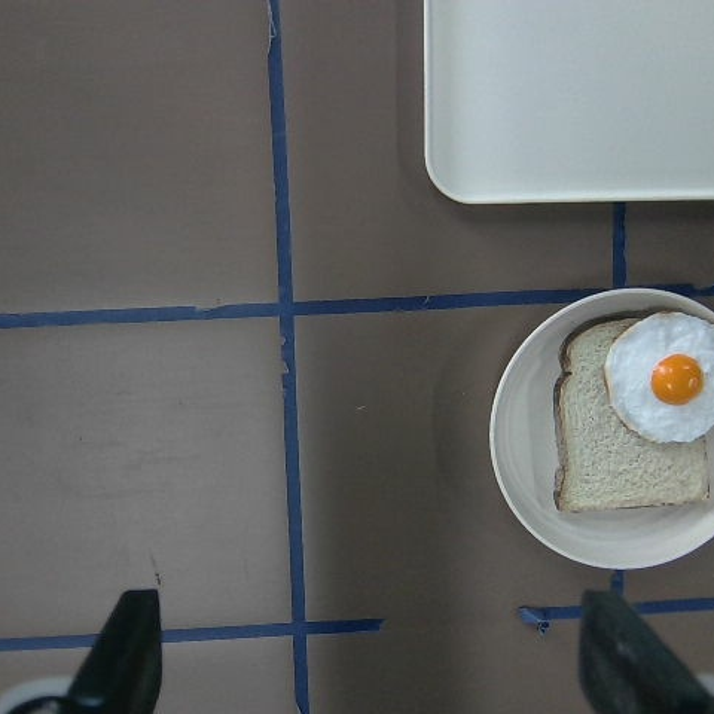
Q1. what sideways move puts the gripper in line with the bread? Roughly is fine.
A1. Right 197 mm

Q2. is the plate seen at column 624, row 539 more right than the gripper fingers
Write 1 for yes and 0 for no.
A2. 1

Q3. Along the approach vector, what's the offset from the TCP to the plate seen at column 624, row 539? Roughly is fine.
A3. 334 mm

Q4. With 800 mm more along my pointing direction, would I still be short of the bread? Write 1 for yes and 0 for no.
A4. 0

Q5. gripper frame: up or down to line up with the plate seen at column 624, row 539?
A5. Down

